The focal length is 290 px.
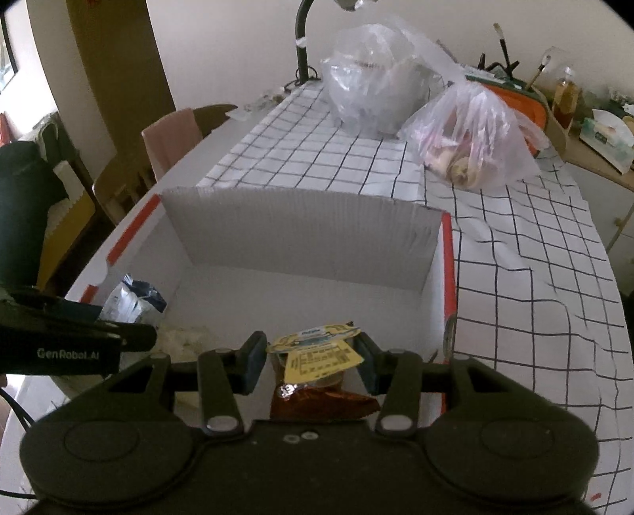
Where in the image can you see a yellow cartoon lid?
(317, 351)

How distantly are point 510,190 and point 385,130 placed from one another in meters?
0.244

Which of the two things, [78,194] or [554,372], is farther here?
[78,194]

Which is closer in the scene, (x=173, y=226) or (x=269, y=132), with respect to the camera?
(x=173, y=226)

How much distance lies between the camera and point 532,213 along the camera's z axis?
1.140ft

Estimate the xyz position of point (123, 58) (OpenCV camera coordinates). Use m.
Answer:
(-1.370, -1.524, 1.383)

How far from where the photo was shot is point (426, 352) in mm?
203

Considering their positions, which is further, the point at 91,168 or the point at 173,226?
the point at 91,168

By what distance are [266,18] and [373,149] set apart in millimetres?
633

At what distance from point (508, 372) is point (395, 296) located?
0.457 ft

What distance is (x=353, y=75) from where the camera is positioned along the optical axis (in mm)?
428

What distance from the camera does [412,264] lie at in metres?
0.259

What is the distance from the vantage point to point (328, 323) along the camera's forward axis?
0.913ft

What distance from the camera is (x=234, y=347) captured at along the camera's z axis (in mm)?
268

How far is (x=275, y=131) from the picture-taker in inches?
21.57

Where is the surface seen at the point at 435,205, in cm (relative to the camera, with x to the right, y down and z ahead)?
(16.3, -8.5, 36.3)

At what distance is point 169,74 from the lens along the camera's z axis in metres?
0.865

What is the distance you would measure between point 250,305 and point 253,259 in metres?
0.049
